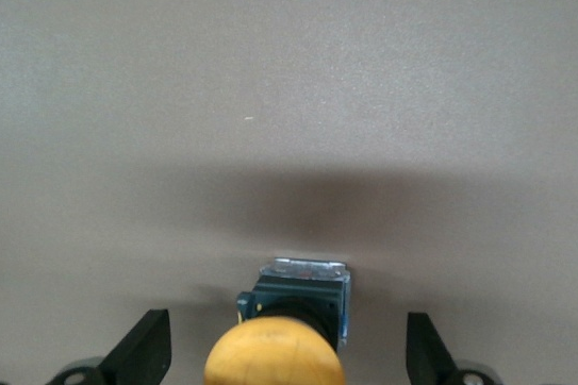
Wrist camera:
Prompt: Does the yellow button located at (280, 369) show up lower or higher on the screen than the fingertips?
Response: lower

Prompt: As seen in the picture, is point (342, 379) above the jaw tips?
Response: no

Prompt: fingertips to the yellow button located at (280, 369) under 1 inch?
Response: no

